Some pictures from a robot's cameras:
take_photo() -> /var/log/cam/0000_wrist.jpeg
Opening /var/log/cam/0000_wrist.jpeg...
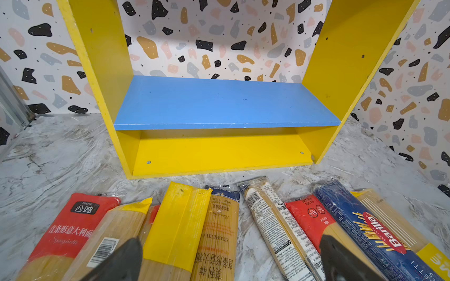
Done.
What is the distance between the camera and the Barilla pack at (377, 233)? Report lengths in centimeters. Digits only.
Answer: 32.7
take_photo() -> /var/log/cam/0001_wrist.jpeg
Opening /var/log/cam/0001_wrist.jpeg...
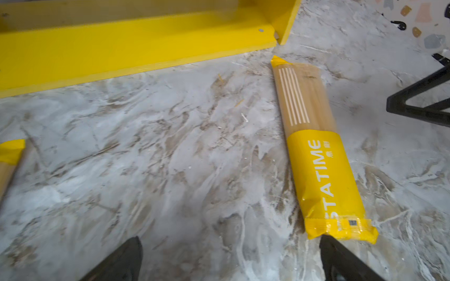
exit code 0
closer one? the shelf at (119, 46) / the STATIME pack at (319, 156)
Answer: STATIME pack
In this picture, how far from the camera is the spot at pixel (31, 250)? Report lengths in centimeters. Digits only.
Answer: 18.2
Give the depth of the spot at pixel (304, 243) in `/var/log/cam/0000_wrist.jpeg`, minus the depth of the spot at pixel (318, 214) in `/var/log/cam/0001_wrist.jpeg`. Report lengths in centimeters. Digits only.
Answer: 12.4
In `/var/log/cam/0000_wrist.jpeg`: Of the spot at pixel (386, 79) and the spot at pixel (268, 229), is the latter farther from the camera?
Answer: No.
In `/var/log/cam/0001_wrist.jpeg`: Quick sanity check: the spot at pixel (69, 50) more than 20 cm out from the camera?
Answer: Yes.
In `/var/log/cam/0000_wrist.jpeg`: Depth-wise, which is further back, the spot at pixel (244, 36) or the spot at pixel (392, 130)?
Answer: spot at pixel (392, 130)
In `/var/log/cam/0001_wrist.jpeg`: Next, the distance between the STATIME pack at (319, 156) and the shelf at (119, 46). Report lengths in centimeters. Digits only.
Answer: 35.2
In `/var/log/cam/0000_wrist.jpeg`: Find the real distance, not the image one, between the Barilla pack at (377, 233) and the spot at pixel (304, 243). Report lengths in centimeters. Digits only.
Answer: 15.3
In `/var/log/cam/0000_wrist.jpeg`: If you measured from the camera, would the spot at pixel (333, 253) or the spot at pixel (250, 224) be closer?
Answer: spot at pixel (333, 253)
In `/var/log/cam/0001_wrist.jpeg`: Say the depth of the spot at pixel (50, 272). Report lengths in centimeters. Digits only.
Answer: 17.5
